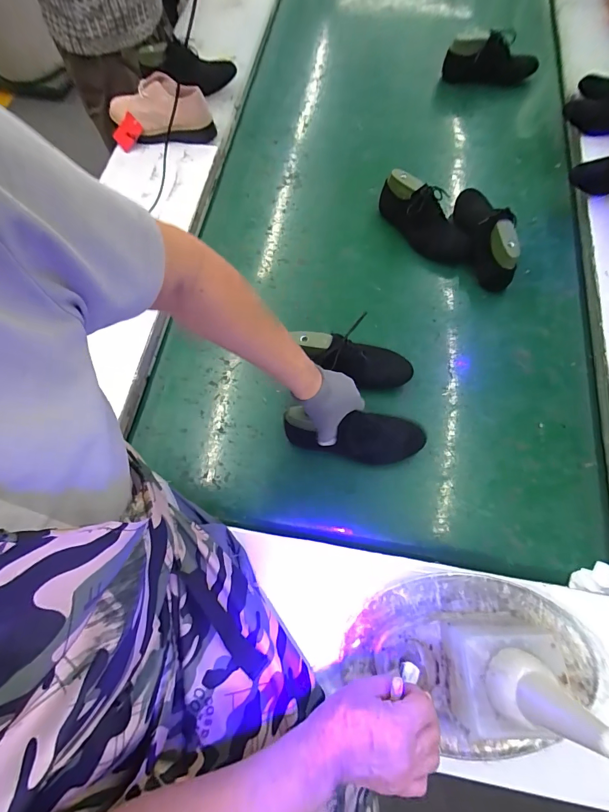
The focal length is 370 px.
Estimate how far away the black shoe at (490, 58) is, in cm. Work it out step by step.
Opposite edges: (444, 58), (539, 62)
Physical span across the line of sight ≈ 25.9 cm
Span in pixels = sqrt((539 - 444)^2 + (62 - 58)^2) = 95 px
Depth = focal length * physical span / span in pixels = 370 * 25.9 / 95 = 100.9 cm
